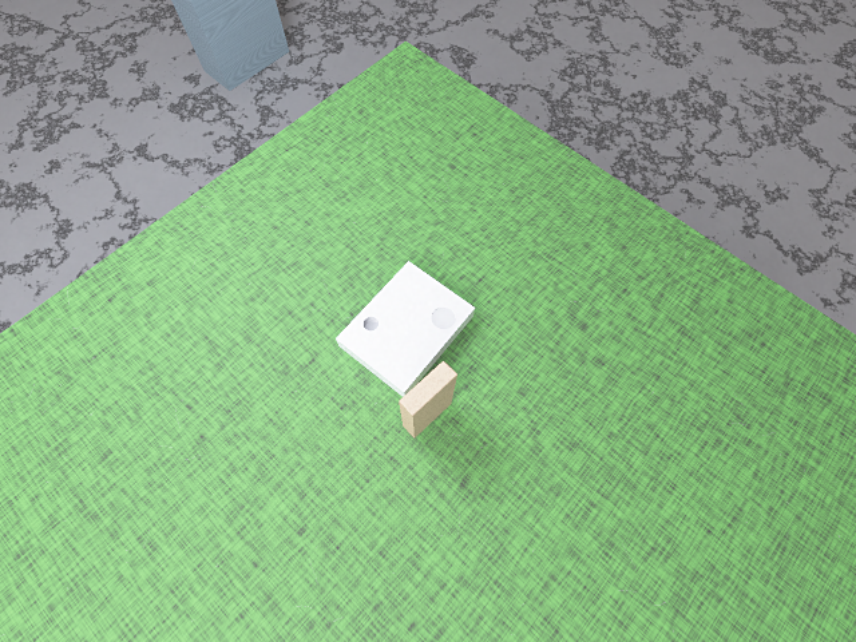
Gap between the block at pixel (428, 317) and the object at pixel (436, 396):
1.0 in
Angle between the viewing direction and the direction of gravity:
24 degrees
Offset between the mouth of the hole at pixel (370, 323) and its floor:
0.7 in
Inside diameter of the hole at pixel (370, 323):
0.8 in
